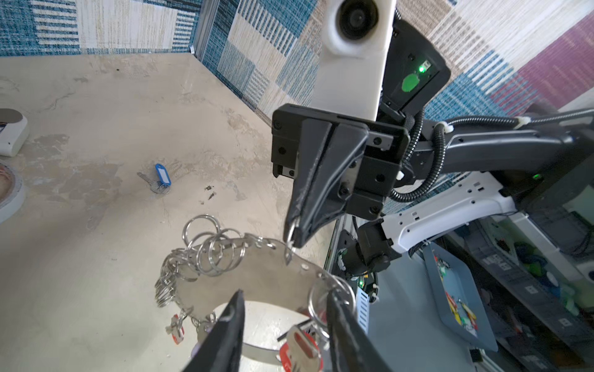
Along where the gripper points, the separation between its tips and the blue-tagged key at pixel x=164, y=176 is 29.6cm.
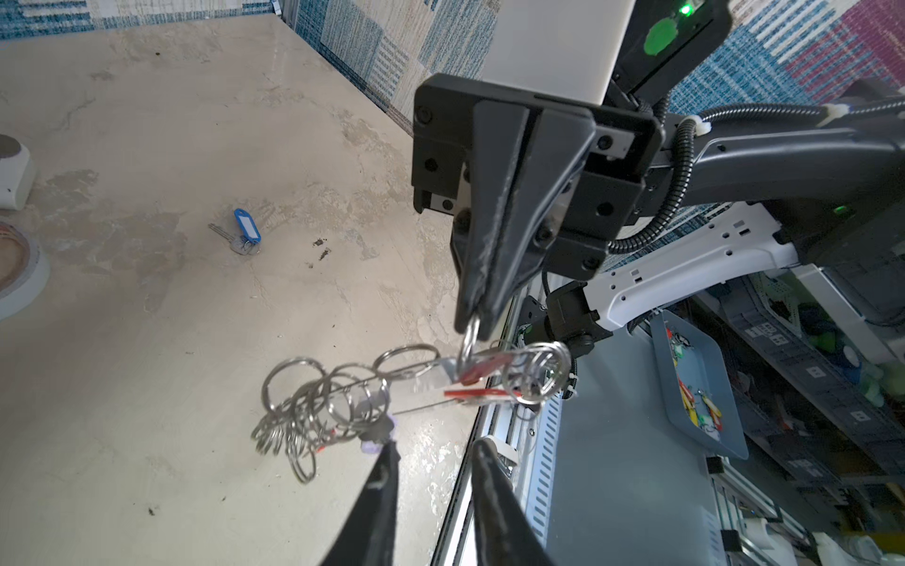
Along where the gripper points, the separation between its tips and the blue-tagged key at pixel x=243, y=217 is 32.4cm.
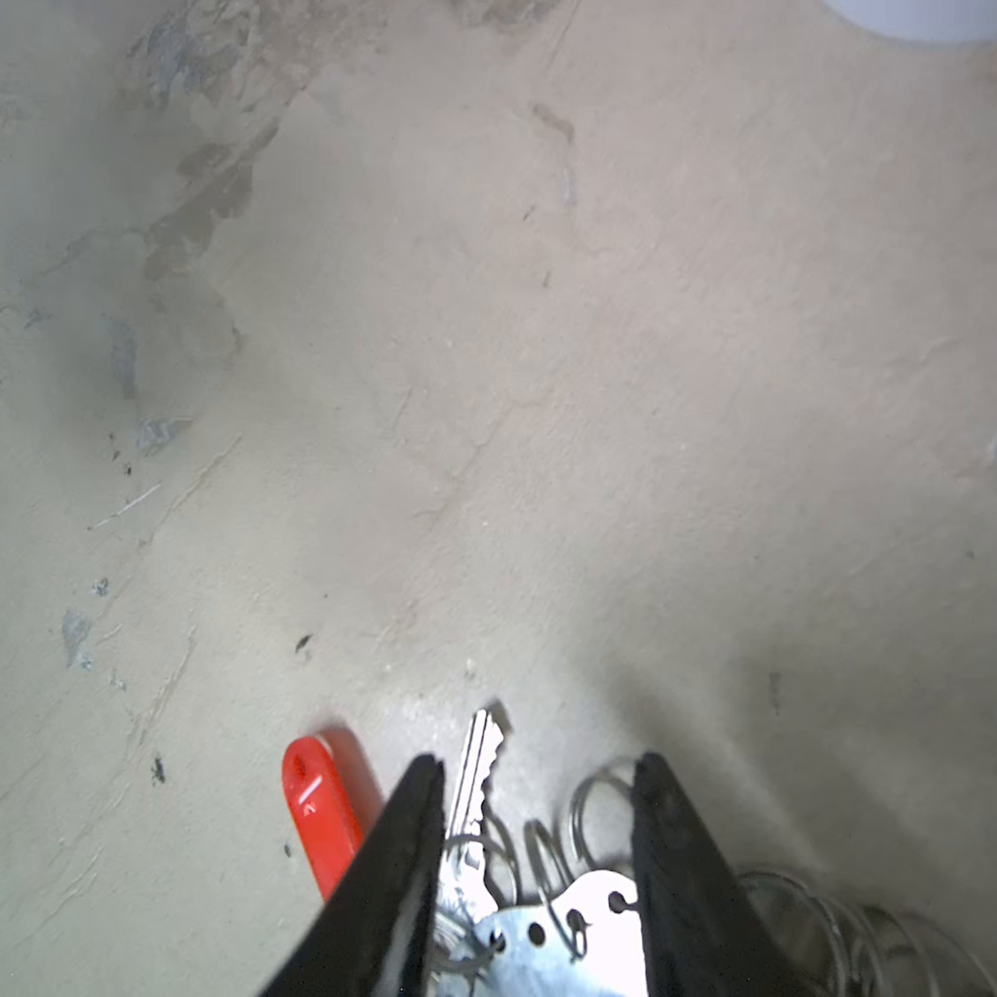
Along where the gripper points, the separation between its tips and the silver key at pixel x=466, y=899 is 1.5cm.
